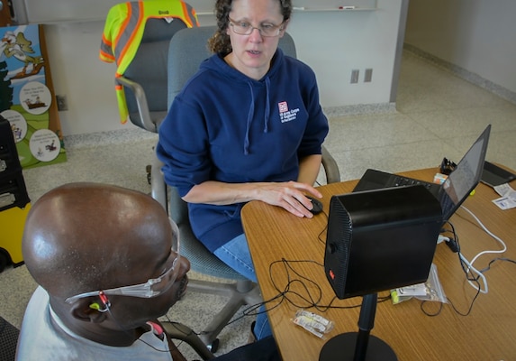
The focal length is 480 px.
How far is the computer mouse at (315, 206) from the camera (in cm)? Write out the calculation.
Edge pixels: (310, 196), (315, 215)
Physical span ≈ 4.9 cm
Apparent span = √((315 − 310)² + (215 − 196)²) = 20 px
Distance from the camera = focal length × physical span / apparent span = 480 × 4.9 / 20 = 117.6 cm
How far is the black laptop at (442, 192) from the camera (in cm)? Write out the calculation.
Edge pixels: (352, 191), (488, 141)
Physical span ≈ 34.5 cm
Apparent span = √((488 − 352)² + (191 − 141)²) = 145 px
Distance from the camera = focal length × physical span / apparent span = 480 × 34.5 / 145 = 114.2 cm
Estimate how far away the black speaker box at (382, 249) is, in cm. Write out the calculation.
Edge pixels: (325, 242), (436, 242)
Physical span ≈ 16.2 cm
Apparent span = 436 − 325 = 111 px
Distance from the camera = focal length × physical span / apparent span = 480 × 16.2 / 111 = 70.1 cm
